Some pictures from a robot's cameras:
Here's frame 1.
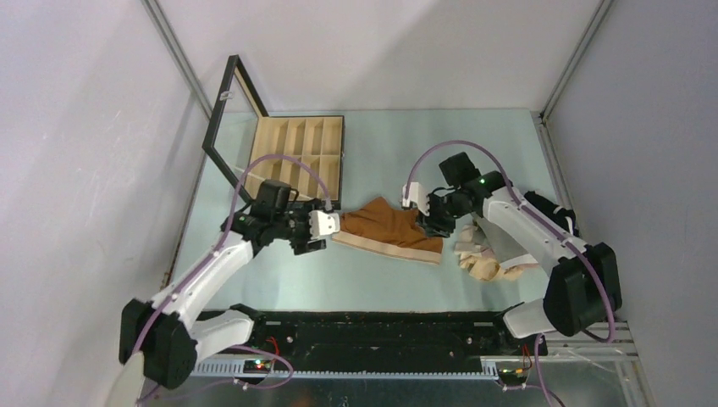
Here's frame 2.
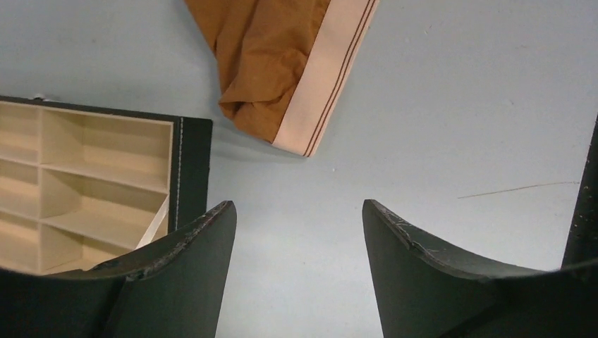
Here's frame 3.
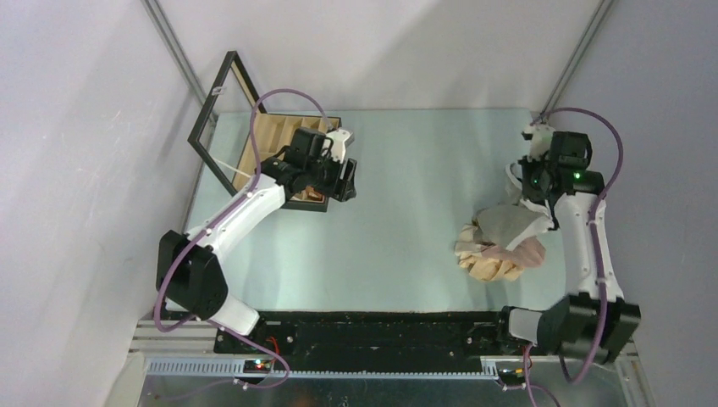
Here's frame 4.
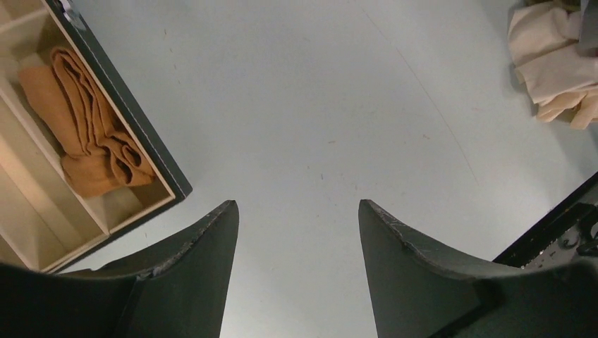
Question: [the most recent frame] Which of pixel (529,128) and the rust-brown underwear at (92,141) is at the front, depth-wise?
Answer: The rust-brown underwear at (92,141).

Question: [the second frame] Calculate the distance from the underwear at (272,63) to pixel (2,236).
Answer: About 41.2 centimeters.

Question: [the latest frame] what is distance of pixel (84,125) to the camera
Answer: About 22.5 centimeters.

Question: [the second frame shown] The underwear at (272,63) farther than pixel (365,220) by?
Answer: About 10.2 centimeters.

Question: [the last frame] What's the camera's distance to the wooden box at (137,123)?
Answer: About 23.8 centimeters.

